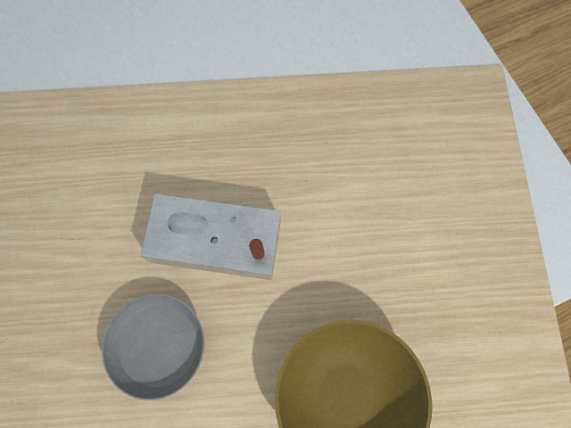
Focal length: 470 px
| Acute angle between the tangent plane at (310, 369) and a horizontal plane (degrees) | 37° |
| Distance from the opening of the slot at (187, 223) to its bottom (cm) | 1 cm |
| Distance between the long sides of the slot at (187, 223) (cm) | 2 cm |
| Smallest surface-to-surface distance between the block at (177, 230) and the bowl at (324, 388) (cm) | 6 cm |
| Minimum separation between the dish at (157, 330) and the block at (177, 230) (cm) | 3 cm |
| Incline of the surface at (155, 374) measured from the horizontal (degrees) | 0° |
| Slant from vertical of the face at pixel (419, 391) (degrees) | 18° |
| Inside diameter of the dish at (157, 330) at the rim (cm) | 9 cm |
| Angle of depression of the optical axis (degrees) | 74° |
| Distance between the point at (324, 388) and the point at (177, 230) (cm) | 20 cm |
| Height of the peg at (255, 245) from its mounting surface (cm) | 4 cm |
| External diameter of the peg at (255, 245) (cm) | 1 cm |
